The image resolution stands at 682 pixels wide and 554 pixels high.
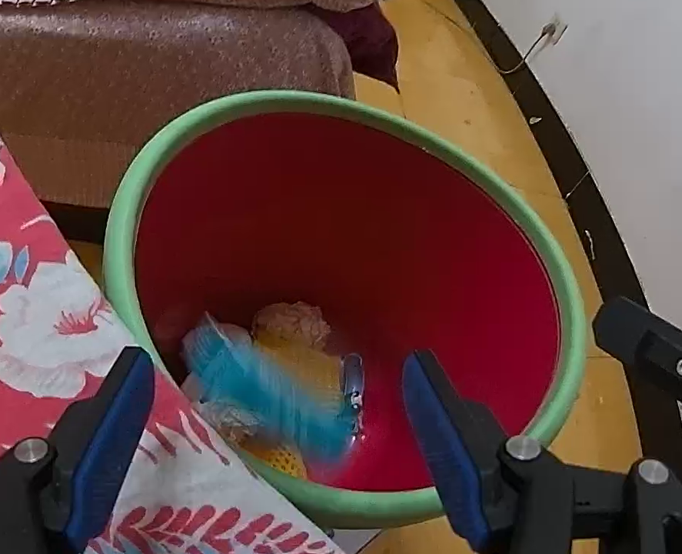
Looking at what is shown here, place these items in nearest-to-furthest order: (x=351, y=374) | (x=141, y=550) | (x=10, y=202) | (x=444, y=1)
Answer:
(x=141, y=550), (x=10, y=202), (x=351, y=374), (x=444, y=1)

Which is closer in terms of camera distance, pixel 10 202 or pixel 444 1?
pixel 10 202

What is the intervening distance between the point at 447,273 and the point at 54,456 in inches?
11.96

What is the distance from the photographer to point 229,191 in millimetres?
284

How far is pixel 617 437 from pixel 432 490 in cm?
96.3

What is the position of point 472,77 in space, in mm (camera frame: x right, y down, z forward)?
(472, -676, 1493)

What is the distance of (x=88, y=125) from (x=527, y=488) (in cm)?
57.1

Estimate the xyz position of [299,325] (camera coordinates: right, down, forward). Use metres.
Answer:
(-0.037, 0.044, 0.421)

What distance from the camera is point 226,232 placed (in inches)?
12.37

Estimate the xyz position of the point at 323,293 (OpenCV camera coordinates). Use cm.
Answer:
(-1.6, 1.5, 42.3)

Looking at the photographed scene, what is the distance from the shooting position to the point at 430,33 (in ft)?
5.220

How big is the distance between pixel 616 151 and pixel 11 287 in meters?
1.315

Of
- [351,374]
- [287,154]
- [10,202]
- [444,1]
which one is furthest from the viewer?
[444,1]

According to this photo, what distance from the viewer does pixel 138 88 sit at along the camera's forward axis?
469mm

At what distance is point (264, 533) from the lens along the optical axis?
0.417 feet

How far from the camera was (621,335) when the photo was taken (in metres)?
0.137

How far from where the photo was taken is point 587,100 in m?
1.178

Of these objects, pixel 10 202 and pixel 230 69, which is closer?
pixel 10 202

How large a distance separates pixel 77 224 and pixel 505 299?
0.555 meters

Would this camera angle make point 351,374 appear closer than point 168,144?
No

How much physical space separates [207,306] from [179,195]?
151mm

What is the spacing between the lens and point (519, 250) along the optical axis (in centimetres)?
28.2

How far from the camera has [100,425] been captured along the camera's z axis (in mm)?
81
